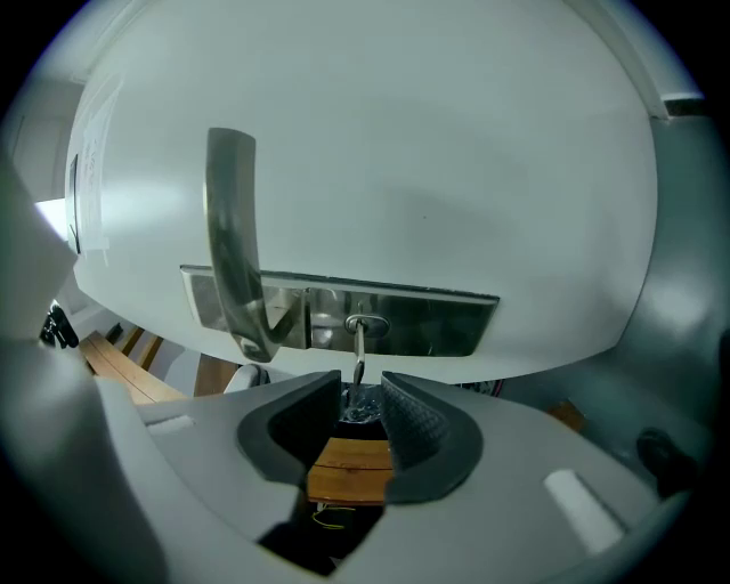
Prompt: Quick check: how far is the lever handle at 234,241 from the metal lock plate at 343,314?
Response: approx 98 millimeters

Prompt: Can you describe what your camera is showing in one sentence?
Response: A wide-angle view shows a pale door with a shiny metal handle and lock plate, a key sticking out of the lock, and two dark gripper fingers in front of it, with wooden surfaces below.

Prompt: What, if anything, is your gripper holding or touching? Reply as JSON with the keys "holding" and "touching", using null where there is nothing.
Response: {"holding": null, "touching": null}

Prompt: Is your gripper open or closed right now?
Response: Partly open

